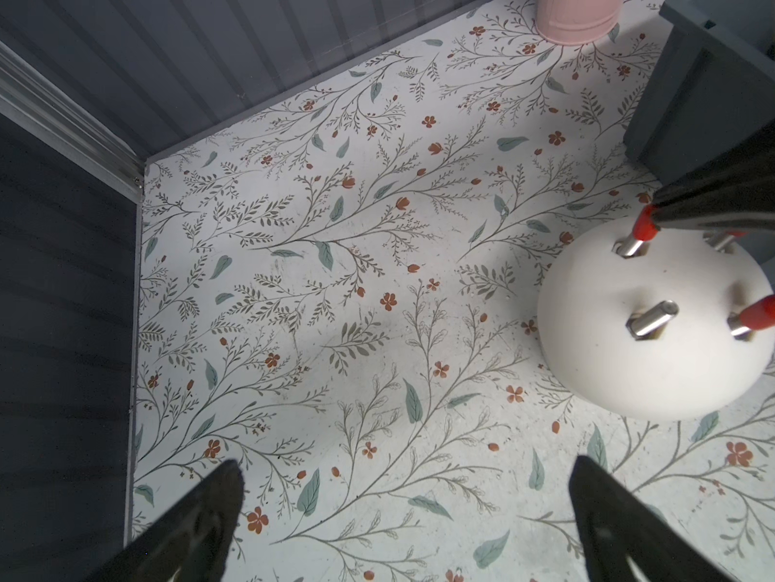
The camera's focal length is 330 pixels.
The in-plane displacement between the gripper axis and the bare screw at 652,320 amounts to 120 mm right and 6 mm up.
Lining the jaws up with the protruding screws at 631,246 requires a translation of 121 mm right and 30 mm up.
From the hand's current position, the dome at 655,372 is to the right.
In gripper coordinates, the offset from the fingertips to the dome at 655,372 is 130 mm right, 22 mm down and 68 mm forward.
